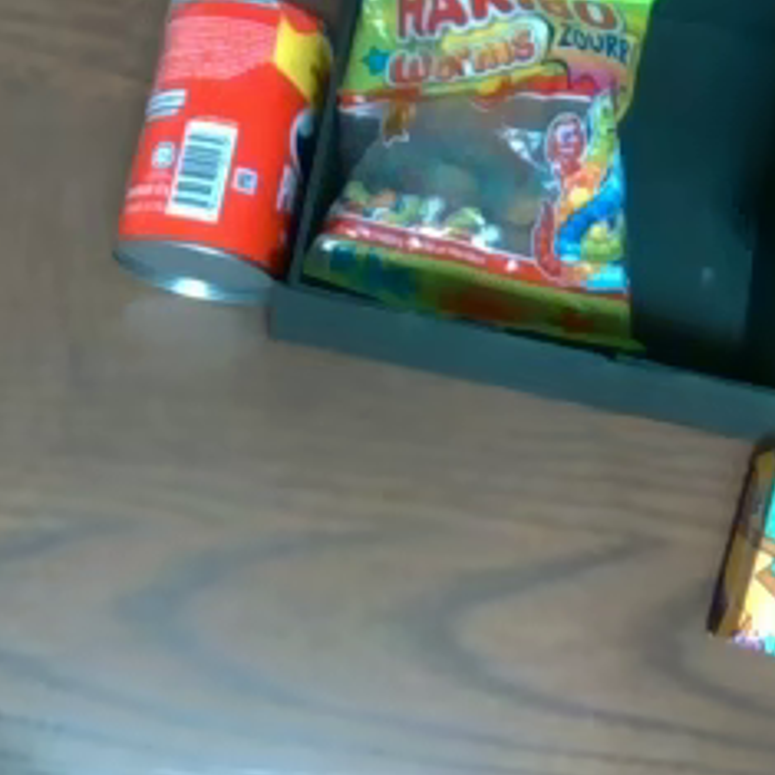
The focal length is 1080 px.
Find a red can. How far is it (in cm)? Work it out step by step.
Pixel: (245, 51)
Edges: (145, 125), (302, 162)
Apparent span = sqrt((302 - 145)^2 + (162 - 125)^2) = 161 px
Real span: about 6.1 cm
Depth = focal length * real span / apparent span = 1080 * 6.1 / 161 = 40.9 cm
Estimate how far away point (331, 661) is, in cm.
43.4
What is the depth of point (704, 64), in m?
0.472
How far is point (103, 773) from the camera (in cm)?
42.4
